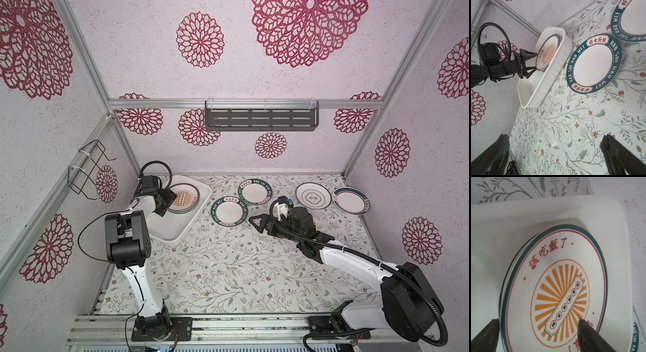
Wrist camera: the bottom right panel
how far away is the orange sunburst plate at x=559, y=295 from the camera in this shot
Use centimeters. 14.3 cm
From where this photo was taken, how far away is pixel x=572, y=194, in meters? 0.195 m
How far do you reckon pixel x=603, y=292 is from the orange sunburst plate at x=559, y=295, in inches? 3.8 in
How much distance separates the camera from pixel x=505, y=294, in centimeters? 9.4 cm
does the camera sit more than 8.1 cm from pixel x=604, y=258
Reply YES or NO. YES
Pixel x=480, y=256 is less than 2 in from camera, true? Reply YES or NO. NO
